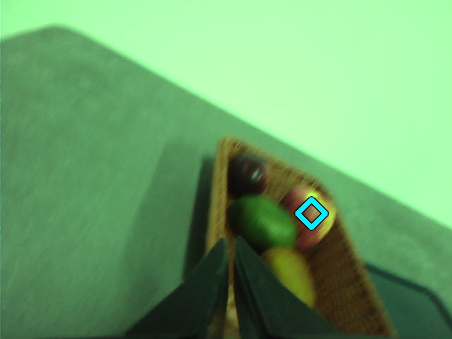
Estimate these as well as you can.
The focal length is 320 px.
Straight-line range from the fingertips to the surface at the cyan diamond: 28.1 cm.
